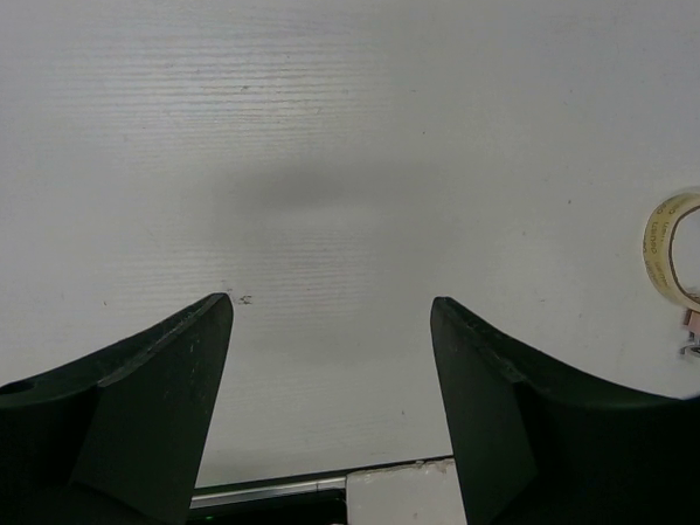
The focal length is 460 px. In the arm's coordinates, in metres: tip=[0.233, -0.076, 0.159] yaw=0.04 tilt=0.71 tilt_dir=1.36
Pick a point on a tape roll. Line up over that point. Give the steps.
Tape roll: at (663, 223)
Going straight down, the gripper lands at: (292, 234)
Gap right in the image ≈ 0.264 m
Gap up in the image ≈ 0.002 m
Image right, in the arm's axes = (cos(yaw), sin(yaw)) = (cos(0.04), sin(0.04)) = (0.999, 0.040)
Image up, in the arm's axes = (-sin(yaw), cos(yaw)) = (-0.040, 0.999)
Move = gap right * image right + gap up * image up = 0.264 * (0.999, 0.040) + 0.002 * (-0.040, 0.999) = (0.264, 0.013) m
Target = tip + move = (0.233, -0.076) + (0.264, 0.013) = (0.497, -0.063) m
Length of the move = sqrt(0.264^2 + 0.013^2) = 0.264 m
Lined up to begin with (within 0.02 m)? 0.264 >= 0.02, so no
